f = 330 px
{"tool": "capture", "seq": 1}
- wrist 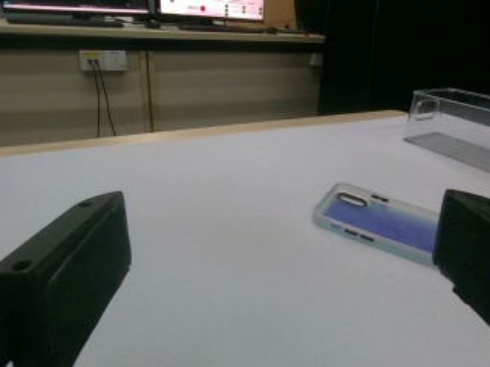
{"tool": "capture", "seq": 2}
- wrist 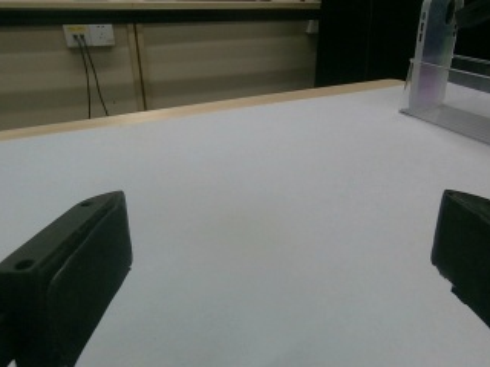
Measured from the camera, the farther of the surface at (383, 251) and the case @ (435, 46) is the case @ (435, 46).
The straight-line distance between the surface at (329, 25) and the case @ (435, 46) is 100.9 centimetres.
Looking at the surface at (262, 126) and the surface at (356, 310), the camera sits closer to the surface at (356, 310).
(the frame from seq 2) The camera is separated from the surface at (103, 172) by 29.6 centimetres.
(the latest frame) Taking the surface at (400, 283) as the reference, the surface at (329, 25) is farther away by 112.8 centimetres.
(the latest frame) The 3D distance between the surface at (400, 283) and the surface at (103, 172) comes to 25.1 centimetres.
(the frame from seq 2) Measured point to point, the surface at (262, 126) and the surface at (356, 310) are 26.5 centimetres apart.
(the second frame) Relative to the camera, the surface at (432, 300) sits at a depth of 18.9 centimetres.
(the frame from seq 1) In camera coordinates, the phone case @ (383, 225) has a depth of 27.6 centimetres.
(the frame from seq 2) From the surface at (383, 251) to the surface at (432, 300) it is 4.2 centimetres.
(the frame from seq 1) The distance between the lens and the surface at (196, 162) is 37.1 centimetres.
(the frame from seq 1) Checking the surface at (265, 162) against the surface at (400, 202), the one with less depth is the surface at (400, 202).
